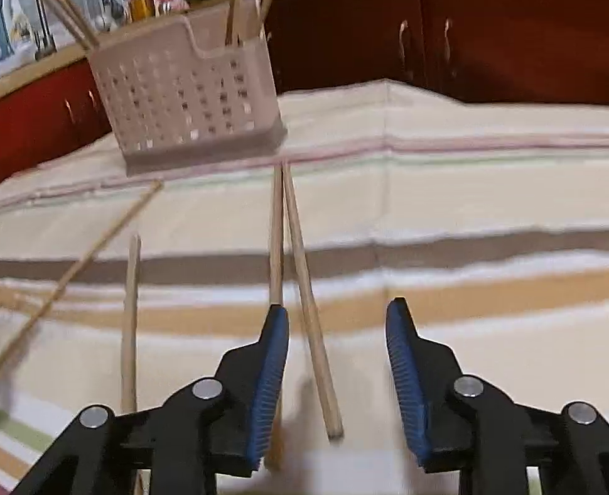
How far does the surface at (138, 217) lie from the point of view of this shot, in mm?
approx. 308 mm
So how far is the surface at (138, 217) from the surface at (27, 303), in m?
approx. 0.122 m
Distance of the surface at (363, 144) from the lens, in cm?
approx. 32.4 cm
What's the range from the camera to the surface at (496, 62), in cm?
approx. 50.9 cm
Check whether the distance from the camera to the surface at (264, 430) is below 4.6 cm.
no
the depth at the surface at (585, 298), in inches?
approx. 5.9 in
